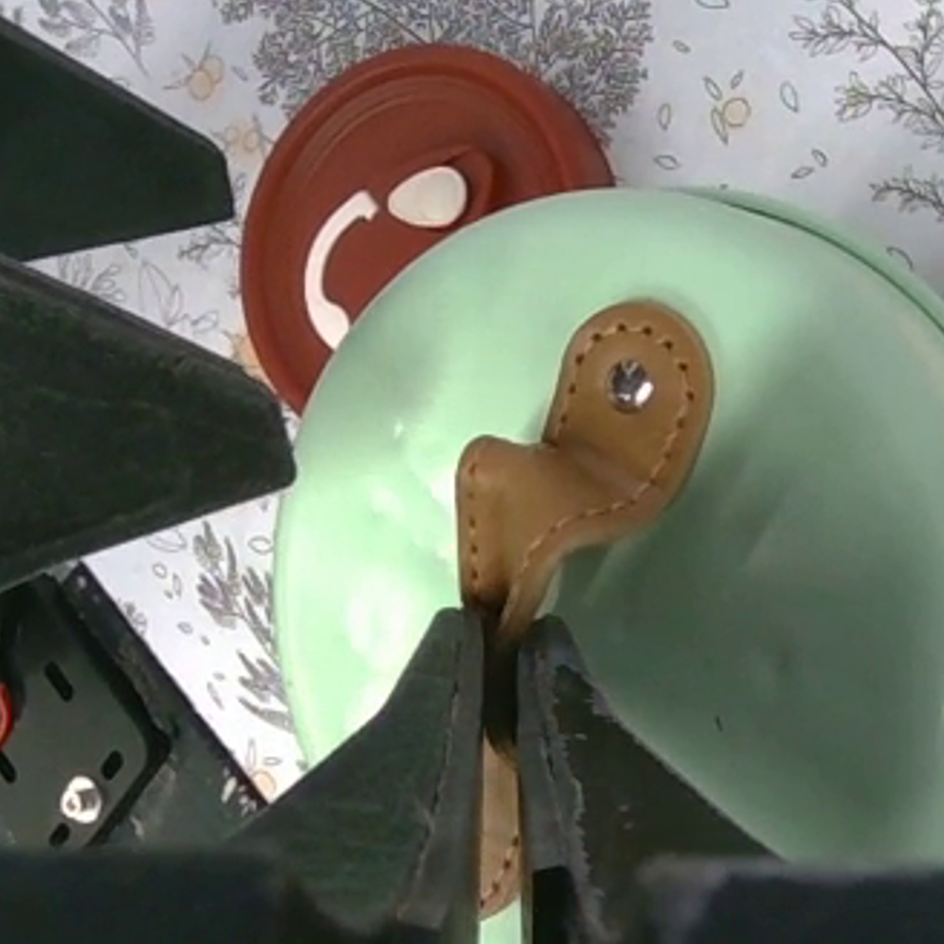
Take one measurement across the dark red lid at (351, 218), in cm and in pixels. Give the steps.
Real size ~ 10.8 cm
Opposite edges: (241, 298), (539, 82)
Apparent size = sqrt((539 - 241)**2 + (298 - 82)**2) = 368 px
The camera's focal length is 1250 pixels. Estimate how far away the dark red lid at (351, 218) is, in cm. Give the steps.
Depth = focal length * real size / apparent size = 1250 * 10.8 / 368 = 36.7 cm
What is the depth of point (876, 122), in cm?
30.1
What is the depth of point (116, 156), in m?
0.200
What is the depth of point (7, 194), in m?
0.199
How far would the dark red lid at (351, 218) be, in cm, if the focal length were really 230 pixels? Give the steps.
Depth = focal length * real size / apparent size = 230 * 10.8 / 368 = 6.8 cm
